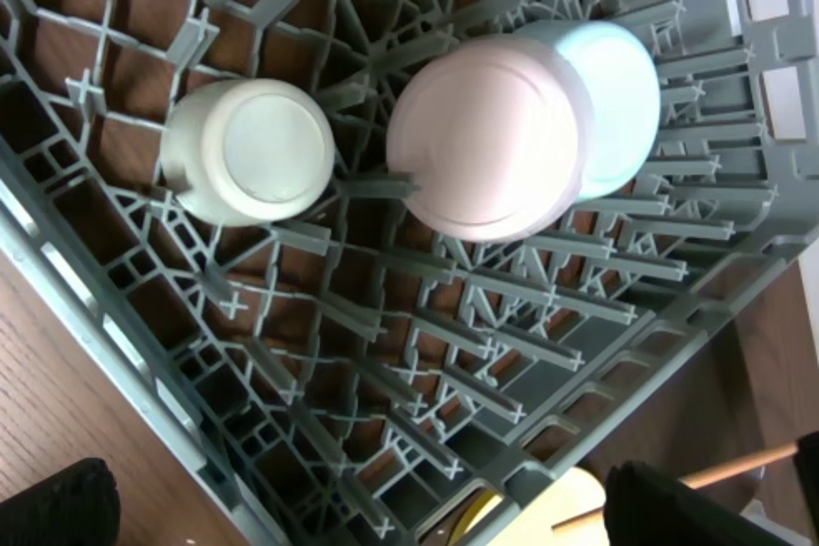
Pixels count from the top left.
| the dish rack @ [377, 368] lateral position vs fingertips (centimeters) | right 1.4 |
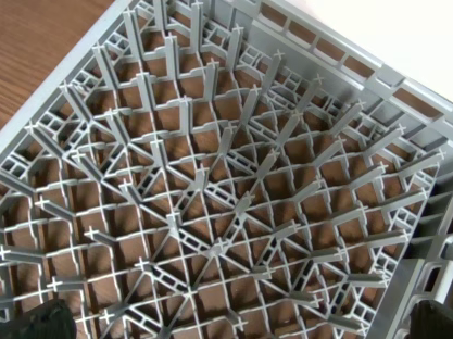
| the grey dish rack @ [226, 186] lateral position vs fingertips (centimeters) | left 1.6 |
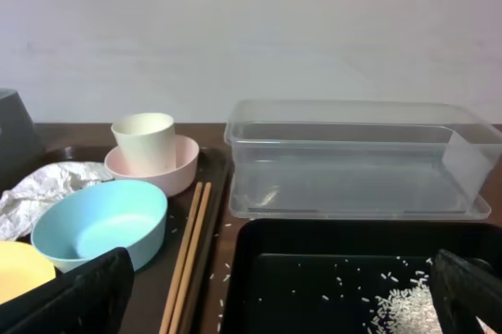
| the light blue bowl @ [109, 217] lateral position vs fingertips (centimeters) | left 19.4 |
